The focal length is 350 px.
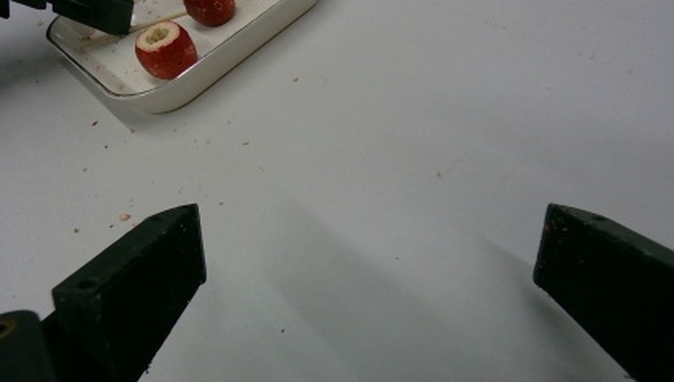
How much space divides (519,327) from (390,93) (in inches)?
4.22

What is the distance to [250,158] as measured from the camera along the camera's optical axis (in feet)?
0.51

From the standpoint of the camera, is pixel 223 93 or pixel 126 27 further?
pixel 126 27

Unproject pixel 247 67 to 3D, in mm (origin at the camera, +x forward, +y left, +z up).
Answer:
(191, 49, 68)

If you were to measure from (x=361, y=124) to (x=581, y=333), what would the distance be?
105 millimetres

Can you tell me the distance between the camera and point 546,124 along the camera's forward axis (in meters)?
0.13

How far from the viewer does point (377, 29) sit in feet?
0.61

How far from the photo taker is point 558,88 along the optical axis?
0.14 m

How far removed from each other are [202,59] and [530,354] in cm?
17.8

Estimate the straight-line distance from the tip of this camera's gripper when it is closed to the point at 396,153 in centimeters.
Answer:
3.8

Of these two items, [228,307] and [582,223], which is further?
[228,307]

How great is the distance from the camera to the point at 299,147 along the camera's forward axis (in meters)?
0.15

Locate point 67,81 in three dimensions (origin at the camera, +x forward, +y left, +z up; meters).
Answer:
(0.222, 0.174, 0.070)

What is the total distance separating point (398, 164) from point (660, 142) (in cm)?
9.0

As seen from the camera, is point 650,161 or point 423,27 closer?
point 650,161

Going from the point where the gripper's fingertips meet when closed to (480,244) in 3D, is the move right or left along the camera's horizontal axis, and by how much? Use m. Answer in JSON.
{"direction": "right", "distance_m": 0.038}

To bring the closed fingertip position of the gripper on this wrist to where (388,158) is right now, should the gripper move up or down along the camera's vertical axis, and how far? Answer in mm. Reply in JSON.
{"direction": "up", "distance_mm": 19}

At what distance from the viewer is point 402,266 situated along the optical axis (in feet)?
0.37

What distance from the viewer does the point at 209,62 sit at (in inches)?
6.83

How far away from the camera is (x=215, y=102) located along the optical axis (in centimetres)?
18.0

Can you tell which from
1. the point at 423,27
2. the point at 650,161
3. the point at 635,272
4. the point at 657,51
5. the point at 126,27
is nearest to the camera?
the point at 635,272

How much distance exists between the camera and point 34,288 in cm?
13.8

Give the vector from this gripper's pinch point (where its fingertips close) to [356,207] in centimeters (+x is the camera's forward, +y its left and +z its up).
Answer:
(1.7, 0.1, 0.0)

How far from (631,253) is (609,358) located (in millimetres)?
45

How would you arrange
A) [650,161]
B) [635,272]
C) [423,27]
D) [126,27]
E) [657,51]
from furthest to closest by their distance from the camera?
[126,27], [423,27], [657,51], [650,161], [635,272]

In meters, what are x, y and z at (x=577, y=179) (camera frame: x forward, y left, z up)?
(0.118, -0.083, 0.004)

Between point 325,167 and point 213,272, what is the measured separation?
59 millimetres
